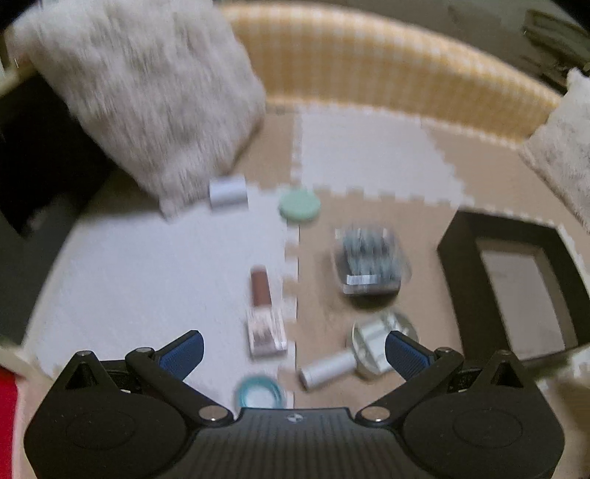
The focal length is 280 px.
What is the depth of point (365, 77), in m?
0.449
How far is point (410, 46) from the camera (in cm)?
36.1
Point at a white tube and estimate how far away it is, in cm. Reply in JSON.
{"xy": [318, 373], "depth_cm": 20.8}
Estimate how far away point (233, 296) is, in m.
0.266
